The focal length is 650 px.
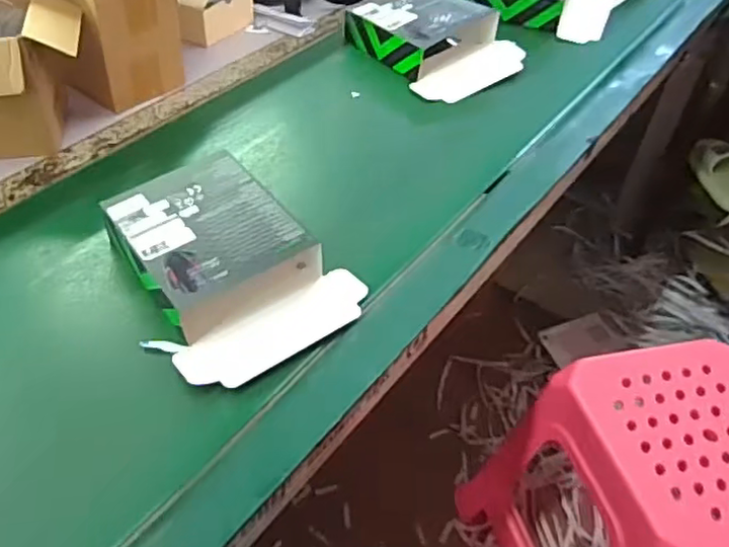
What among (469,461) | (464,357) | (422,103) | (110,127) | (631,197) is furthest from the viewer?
(631,197)

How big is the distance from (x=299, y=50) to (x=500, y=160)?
41.1 cm

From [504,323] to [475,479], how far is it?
0.422m

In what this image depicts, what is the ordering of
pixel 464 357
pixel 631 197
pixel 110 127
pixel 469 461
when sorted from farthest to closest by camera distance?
pixel 631 197
pixel 464 357
pixel 469 461
pixel 110 127

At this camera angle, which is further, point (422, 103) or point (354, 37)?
point (354, 37)

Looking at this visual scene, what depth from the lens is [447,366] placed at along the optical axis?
155.0 cm

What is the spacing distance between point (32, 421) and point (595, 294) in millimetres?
1566

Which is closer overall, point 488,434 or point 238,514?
point 238,514

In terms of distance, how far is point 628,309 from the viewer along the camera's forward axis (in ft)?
5.941

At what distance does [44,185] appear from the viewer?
0.750 metres

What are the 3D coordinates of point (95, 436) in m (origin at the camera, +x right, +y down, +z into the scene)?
(-0.272, 0.164, 0.636)

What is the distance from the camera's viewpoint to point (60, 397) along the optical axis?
62.2 cm

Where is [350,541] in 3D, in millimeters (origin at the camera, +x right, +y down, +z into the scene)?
(-32, 499, 1266)

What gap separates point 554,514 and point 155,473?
94.6 cm

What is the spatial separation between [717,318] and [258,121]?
138.1 centimetres

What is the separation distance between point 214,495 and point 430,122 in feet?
1.979

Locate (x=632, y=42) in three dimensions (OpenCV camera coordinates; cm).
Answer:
(43.8, -38.7, 111.3)

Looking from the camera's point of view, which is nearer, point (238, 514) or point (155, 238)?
point (238, 514)

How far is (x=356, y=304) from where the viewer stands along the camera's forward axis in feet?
2.127

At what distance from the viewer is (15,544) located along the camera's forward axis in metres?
0.591

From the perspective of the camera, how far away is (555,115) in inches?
36.38

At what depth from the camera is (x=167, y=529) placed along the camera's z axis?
0.477 meters

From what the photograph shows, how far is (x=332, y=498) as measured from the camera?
51.49 inches
